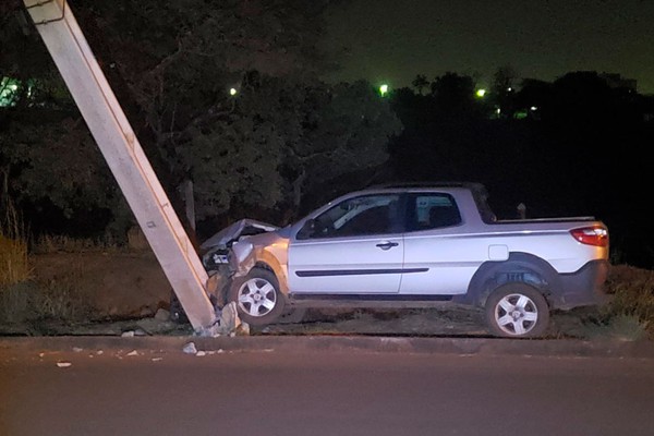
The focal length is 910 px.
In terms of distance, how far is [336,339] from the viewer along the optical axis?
9.51 m

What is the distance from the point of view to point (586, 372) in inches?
340

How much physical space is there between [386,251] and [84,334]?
3.46 metres

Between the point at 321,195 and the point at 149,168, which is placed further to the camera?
the point at 321,195

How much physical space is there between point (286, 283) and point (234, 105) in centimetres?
731

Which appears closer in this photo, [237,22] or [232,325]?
[232,325]

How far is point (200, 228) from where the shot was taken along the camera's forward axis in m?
20.5

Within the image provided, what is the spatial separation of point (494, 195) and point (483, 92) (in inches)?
578

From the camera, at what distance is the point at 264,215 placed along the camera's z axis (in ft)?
72.9

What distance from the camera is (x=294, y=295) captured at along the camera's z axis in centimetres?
1048

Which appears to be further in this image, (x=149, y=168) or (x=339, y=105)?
(x=339, y=105)

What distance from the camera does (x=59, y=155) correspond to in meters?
14.8

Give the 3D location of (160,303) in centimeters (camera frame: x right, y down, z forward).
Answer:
(-254, 131, 1388)

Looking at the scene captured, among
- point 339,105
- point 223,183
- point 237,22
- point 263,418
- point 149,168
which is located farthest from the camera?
point 339,105

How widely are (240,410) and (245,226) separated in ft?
21.4

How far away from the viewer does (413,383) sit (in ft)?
27.0

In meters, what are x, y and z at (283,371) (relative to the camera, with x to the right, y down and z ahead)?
(-0.41, 1.47, 8.73)

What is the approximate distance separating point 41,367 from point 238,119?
27.7ft

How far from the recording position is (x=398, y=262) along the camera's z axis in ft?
33.0

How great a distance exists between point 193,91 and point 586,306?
8777 millimetres

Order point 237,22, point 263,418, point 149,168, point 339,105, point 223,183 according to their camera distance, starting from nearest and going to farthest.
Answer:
1. point 263,418
2. point 149,168
3. point 237,22
4. point 223,183
5. point 339,105

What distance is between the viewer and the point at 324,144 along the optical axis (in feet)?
72.9

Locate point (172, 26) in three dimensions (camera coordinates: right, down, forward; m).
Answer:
(-2.42, -3.00, 14.26)
